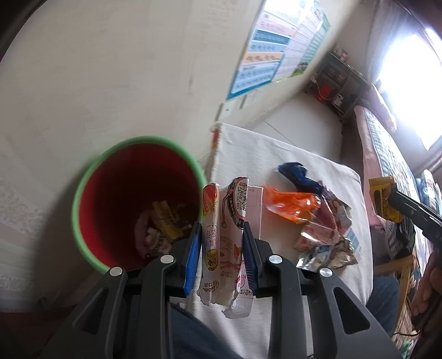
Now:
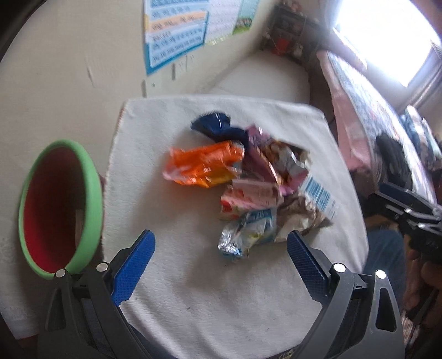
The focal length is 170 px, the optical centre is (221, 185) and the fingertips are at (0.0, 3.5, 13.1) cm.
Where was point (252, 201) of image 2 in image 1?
[318, 239]
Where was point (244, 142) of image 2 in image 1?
[318, 195]
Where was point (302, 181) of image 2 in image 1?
[346, 229]
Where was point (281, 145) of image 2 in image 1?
[340, 202]
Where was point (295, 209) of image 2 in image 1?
[342, 248]
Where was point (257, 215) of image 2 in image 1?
[322, 249]
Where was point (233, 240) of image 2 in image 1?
[306, 264]
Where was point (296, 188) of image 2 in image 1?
[342, 234]
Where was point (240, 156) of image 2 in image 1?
[318, 206]
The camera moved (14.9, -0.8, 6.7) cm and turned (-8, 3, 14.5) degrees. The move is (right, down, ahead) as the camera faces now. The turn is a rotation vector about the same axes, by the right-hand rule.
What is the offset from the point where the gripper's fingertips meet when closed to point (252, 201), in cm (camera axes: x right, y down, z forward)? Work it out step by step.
Same point in image 1: (318, 239)
Lens distortion: too large to triangulate
Depth ≈ 23.7 cm
Right of the camera = (x − centre x) × depth / focal length = (252 − 221) × 23.7 / 170 = 4.3 cm
Down from the camera = (y − centre y) × depth / focal length = (201 − 185) × 23.7 / 170 = 2.2 cm
Offset = (right, down, depth) − fingertips = (4.3, 2.2, 23.7) − (0.0, 3.5, 13.1) = (4.3, -1.3, 10.6) cm
Between the fingers? no
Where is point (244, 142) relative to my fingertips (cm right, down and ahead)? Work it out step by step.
Same point in image 1: (318, 195)
Lens distortion: too large to triangulate
Depth ≈ 25.9 cm
Right of the camera ≈ 3.6 cm
Down from the camera ≈ -6.8 cm
Offset = (right, down, depth) − fingertips = (3.6, -6.8, 25.9) − (0.0, 3.5, 13.1) = (3.6, -10.3, 12.8) cm
Between the fingers? no
